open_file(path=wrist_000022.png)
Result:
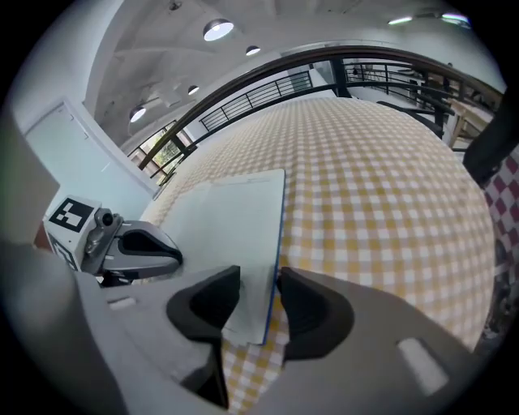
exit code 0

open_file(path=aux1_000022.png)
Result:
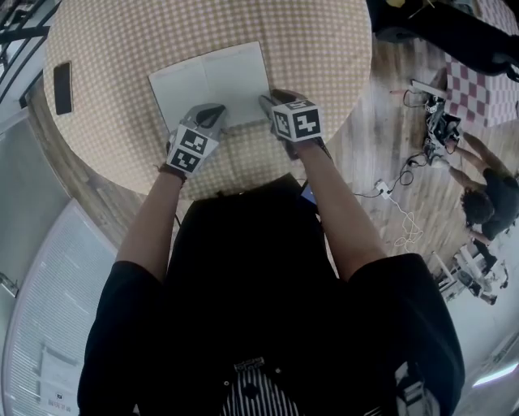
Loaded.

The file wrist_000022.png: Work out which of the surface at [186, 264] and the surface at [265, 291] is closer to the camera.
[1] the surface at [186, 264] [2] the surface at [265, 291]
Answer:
2
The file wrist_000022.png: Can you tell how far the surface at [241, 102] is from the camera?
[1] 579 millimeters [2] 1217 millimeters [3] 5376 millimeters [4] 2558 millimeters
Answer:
3
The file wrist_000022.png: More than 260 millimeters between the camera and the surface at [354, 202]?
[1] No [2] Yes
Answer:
1
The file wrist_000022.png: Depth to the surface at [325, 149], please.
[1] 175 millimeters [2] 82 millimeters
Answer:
1
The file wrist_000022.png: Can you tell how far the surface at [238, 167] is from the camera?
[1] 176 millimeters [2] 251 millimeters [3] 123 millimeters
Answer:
2
